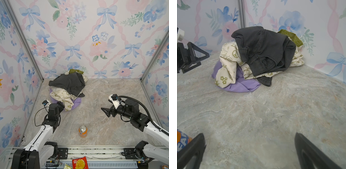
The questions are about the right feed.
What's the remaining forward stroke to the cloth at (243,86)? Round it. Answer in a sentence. Ignoring sideways offset, the cloth at (243,86) is ahead of the fingertips along the tool axis by 31 cm.
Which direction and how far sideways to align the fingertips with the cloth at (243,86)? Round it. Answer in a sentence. The off-center distance of the cloth at (243,86) from the gripper centerline is 3 cm left.
